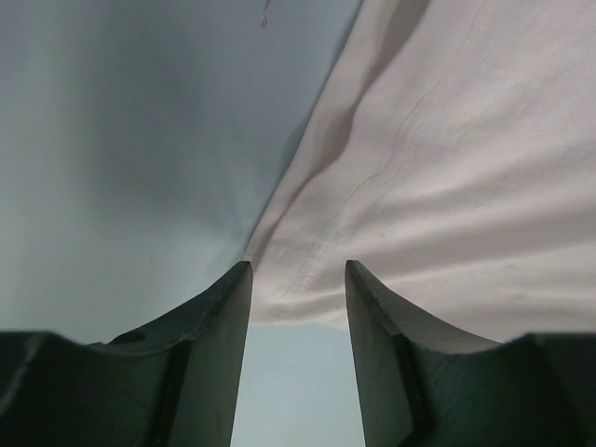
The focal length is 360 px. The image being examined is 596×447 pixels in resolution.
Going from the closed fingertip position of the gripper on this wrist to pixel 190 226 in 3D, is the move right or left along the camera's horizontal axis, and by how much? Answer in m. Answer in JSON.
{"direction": "left", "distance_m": 0.054}

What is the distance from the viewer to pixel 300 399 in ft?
0.845

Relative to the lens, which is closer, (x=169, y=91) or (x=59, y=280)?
(x=169, y=91)

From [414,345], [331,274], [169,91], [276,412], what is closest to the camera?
[414,345]

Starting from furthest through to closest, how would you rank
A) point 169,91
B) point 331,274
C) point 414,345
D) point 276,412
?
point 276,412 > point 331,274 > point 169,91 > point 414,345

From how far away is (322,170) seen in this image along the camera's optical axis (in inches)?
6.23

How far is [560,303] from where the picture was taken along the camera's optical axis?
0.213m

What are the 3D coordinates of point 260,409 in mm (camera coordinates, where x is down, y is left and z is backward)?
(137, 33, -262)

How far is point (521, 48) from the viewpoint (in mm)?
129

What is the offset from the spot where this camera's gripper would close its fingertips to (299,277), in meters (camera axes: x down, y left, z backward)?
(0.011, 0.001, -0.036)

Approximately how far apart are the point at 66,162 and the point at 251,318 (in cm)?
11.8

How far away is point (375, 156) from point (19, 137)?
0.478ft

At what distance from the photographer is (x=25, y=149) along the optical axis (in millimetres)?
147

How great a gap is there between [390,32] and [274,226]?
95 mm

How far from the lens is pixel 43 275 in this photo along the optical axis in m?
0.184

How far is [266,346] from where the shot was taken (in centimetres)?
21.8

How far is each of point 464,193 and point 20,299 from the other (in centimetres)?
23.4

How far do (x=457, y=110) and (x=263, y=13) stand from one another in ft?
0.270

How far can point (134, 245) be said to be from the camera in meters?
0.177

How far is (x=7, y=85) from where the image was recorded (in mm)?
127

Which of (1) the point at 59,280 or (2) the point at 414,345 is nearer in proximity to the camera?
(2) the point at 414,345

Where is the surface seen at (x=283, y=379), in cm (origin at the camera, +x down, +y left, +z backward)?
(10.6, 1.4, -24.1)

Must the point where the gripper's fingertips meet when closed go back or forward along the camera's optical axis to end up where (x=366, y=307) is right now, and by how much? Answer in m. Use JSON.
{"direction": "back", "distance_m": 0.049}

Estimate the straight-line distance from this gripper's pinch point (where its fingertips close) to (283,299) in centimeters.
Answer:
5.1

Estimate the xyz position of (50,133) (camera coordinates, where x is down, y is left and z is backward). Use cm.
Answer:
(-3.6, 10.3, -14.4)

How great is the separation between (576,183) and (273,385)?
20.9 centimetres
